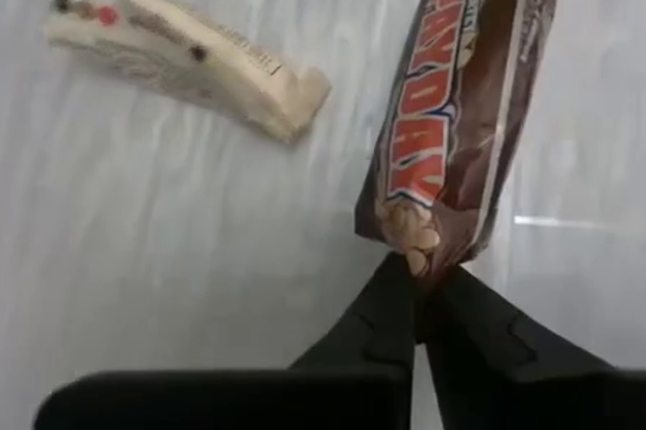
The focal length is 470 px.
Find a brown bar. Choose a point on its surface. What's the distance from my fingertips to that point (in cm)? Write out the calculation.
Where the fingertips would meet: at (422, 273), depth ~ 10.9 cm
Brown bar: at (458, 120), depth ~ 9.7 cm
Ahead = object depth - fingertip depth = 9.7 - 10.9 = -1.2 cm
Right of the fingertips ~ 0.6 cm
Down from the fingertips ~ -3.4 cm
Distance = sqrt(ahead**2 + right**2 + down**2) = sqrt((-1.2)**2 + 0.6**2 + (-3.4)**2) = 3.7 cm
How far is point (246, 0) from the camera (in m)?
0.14
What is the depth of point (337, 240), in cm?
12.8
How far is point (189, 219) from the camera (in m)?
0.13
